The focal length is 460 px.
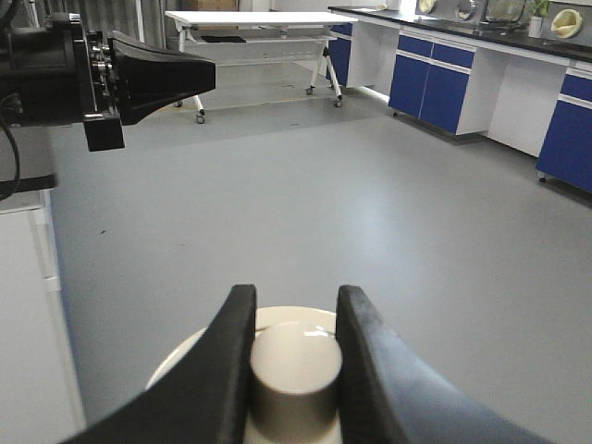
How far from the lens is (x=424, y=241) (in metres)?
2.140

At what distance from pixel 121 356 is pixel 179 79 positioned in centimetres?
132.3

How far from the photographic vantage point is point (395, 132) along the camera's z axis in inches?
140.93

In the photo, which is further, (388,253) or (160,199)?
(160,199)

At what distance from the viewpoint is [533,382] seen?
143.8 centimetres

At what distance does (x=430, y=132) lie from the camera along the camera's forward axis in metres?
3.628

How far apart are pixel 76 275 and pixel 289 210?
1024 mm

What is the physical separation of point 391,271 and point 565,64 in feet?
5.386

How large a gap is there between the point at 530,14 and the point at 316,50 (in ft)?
5.568

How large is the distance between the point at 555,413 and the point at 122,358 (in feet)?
4.290

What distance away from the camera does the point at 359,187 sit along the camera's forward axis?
264.8 centimetres

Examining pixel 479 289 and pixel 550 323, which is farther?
pixel 479 289

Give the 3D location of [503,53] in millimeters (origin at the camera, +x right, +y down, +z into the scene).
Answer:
(1429, -1048, 3125)

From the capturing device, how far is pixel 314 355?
11.4 centimetres

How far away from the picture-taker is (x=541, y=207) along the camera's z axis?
252.7 cm

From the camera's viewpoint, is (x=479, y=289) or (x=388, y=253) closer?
(x=479, y=289)

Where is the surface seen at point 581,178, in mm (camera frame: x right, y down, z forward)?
(1615, -159, 2578)

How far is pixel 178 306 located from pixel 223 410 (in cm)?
167.2

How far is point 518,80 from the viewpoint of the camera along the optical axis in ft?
10.311

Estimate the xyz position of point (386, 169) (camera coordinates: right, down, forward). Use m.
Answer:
(0.587, -0.238, 2.890)

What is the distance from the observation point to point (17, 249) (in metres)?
0.836

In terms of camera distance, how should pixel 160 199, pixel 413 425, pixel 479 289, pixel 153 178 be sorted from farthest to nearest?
1. pixel 153 178
2. pixel 160 199
3. pixel 479 289
4. pixel 413 425

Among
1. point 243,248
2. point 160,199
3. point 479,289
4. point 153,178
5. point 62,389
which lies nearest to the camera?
point 62,389
